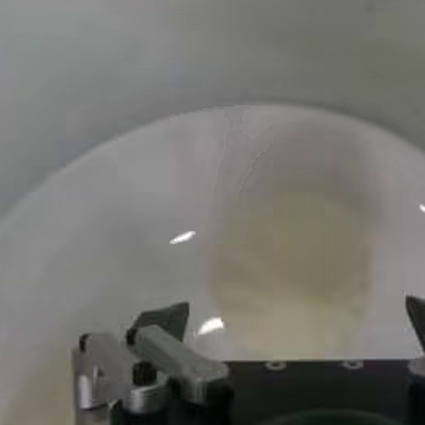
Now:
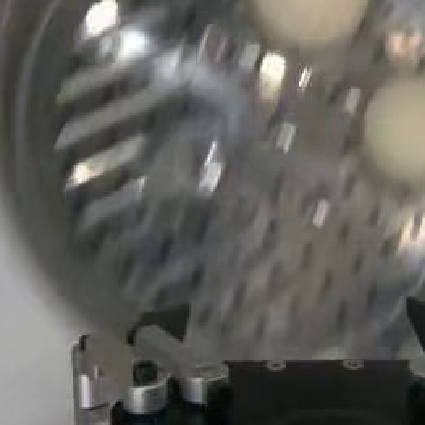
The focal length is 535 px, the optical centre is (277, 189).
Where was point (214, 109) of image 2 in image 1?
out of view
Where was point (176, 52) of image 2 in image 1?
out of view
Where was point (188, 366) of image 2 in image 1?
on the gripper
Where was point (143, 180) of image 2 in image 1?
out of view
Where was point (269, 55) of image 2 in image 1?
out of view
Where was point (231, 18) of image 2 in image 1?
out of view
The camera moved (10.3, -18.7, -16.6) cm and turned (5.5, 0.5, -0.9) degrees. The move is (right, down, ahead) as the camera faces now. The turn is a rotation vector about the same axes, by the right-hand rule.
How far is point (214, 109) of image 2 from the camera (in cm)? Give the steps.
In image 1: out of view, so can't triangulate
Depth ≈ 32.4 cm
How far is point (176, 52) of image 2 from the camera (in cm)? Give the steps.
In image 1: out of view, so can't triangulate
Depth ≈ 32.0 cm
